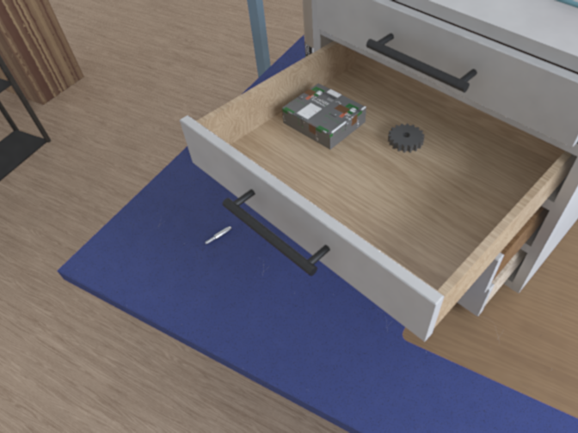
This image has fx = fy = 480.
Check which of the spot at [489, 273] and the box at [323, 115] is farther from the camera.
box at [323, 115]
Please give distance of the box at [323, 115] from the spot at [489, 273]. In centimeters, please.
28.7
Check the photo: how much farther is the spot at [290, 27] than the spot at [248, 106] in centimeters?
189.1
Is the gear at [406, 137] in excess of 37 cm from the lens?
yes
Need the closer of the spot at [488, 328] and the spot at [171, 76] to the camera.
spot at [488, 328]
